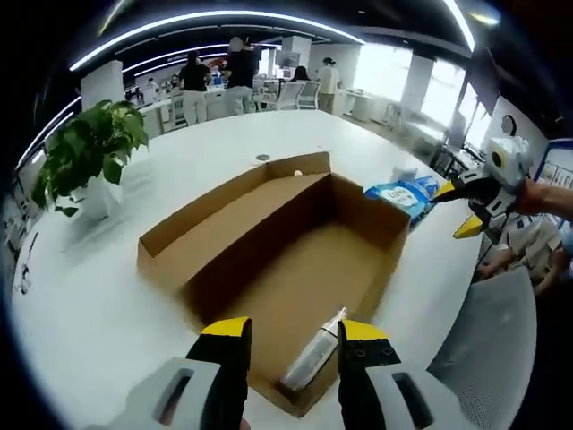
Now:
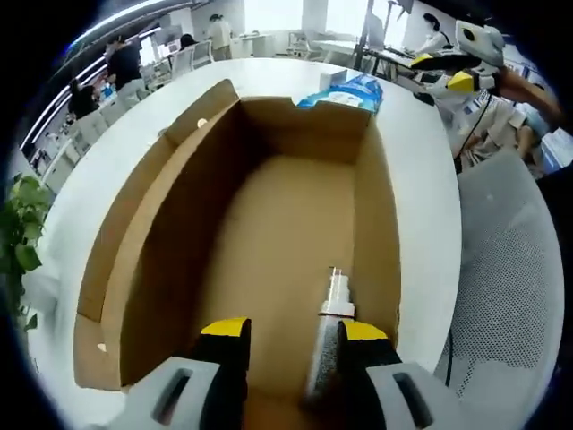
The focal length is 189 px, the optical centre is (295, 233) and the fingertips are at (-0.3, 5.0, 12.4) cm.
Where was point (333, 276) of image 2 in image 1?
[341, 311]
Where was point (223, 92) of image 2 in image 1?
[321, 161]
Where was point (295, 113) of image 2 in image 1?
[362, 198]
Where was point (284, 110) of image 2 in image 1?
[355, 193]
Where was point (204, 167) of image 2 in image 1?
[288, 210]
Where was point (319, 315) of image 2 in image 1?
[321, 328]
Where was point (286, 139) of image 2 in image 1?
[350, 212]
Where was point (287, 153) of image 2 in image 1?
[347, 224]
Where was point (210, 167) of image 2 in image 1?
[295, 212]
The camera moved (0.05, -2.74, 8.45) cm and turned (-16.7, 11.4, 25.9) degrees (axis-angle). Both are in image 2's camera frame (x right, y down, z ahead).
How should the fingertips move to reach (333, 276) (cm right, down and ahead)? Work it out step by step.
Same point in image 1: (341, 311)
Lens distortion: too large to triangulate
Depth by eye ≈ 16.1 cm
Right of the camera ≈ 3.4 cm
Down from the camera ≈ 3.8 cm
From the fingertips = (right, down, depth) - fingertips = (3.4, 3.8, 16.1) - (-0.3, 5.0, 12.4) = (3.7, -1.2, 3.7) cm
Between the fingers? no
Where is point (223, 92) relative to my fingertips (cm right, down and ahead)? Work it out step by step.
Same point in image 1: (321, 161)
Lens distortion: too large to triangulate
Depth by eye ≈ 16.9 cm
Right of the camera ≈ -8.7 cm
Down from the camera ≈ -17.0 cm
From the fingertips = (right, down, depth) - fingertips = (-8.7, -17.0, 16.9) - (-0.3, 5.0, 12.4) = (-8.4, -22.0, 4.5) cm
Between the fingers? no
